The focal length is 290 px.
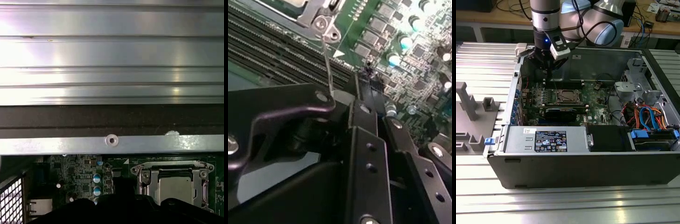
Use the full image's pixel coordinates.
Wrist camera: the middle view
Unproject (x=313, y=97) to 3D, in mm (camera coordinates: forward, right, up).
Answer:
(108, -10, 5)

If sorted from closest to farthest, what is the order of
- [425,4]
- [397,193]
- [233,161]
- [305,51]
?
1. [233,161]
2. [397,193]
3. [425,4]
4. [305,51]

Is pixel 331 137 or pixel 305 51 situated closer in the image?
pixel 331 137

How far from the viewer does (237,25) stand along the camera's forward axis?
200 millimetres

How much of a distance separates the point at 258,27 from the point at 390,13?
0.301ft

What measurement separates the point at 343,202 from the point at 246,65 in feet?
0.563

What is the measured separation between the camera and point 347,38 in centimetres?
20.4

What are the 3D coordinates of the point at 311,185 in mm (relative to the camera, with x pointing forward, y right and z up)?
(78, -8, -20)

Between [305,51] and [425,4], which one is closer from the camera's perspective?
[425,4]

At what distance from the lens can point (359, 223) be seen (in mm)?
64

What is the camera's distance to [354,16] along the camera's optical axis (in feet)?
0.642

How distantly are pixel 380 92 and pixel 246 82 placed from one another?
0.119 m

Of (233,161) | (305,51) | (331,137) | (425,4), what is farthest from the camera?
(305,51)

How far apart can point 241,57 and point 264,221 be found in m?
0.172

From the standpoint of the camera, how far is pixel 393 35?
201 millimetres

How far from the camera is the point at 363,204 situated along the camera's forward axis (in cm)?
6.9

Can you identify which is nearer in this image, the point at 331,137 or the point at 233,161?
the point at 233,161

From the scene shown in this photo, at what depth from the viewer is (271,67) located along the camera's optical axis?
0.706ft

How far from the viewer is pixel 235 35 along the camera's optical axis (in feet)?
0.668

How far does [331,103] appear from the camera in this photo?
0.364ft

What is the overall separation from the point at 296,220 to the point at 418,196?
3.8 cm

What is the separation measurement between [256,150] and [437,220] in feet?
0.189

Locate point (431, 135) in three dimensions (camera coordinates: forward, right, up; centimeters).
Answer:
(21.9, 7.0, -1.8)
